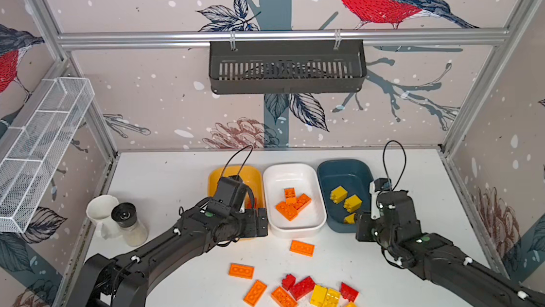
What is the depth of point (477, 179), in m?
1.12
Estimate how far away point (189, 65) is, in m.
1.03
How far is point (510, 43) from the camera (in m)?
0.94
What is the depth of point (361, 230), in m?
0.80
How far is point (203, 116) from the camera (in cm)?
117.9
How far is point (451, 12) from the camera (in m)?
0.93
